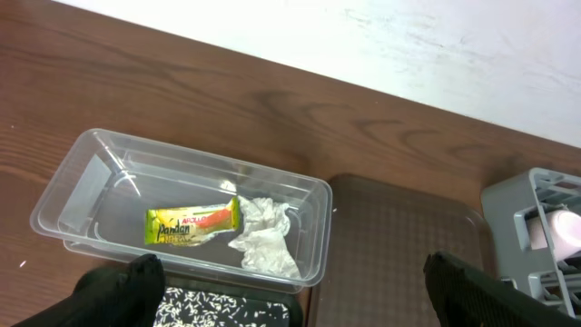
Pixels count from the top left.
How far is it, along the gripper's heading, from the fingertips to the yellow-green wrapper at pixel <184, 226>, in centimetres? 26.2cm
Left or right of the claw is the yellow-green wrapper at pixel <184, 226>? left
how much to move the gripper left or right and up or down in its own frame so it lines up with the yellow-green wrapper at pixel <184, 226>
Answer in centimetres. left by 15.1cm, then down by 19.0cm
